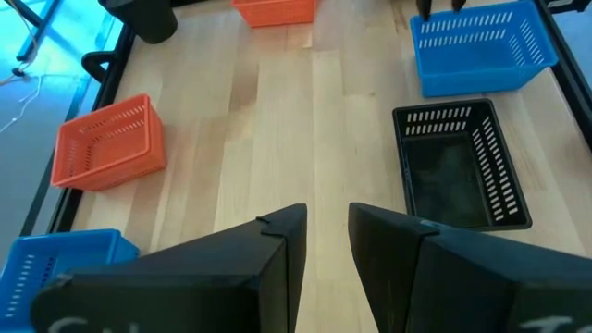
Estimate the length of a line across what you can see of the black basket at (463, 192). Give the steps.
True size ~ 11.5 cm
Edge pixels: (402, 177), (511, 160)
Size in pixels = sqrt((511 - 402)**2 + (177 - 160)**2) = 110 px
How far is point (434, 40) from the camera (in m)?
0.45
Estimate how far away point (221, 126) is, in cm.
49.4
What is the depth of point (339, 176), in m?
0.41
